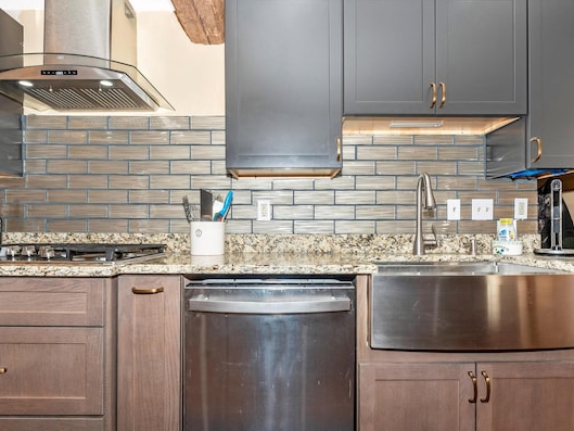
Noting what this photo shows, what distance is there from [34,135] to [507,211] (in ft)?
8.46

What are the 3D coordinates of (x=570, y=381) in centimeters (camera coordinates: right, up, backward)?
(104, -61, -141)

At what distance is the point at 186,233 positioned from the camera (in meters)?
2.12

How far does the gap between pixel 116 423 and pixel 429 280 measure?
4.15ft

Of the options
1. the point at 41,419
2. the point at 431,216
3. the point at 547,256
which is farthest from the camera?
the point at 431,216

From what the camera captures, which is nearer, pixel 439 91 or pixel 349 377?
pixel 349 377

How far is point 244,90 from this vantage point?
1.81 m

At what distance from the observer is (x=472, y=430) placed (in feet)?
4.60

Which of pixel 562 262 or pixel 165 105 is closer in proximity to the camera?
pixel 562 262

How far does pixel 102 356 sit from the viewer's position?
1378 millimetres

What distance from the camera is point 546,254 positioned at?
1806mm

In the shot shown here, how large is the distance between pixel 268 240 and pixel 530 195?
1.44 metres

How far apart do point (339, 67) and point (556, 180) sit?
1.16m

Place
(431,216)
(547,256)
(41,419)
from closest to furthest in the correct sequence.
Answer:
(41,419), (547,256), (431,216)

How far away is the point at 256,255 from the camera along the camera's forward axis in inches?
77.6

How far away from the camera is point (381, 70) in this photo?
5.96 ft

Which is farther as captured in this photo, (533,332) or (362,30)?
(362,30)

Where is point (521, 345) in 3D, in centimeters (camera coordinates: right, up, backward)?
(85, -47, -140)

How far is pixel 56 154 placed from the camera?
214 centimetres

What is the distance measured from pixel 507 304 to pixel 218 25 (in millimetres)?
1808

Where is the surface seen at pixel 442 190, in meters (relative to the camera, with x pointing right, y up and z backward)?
(0.84, 0.13, -2.13)

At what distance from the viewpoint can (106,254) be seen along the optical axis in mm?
1533

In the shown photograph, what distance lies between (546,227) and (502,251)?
1023mm
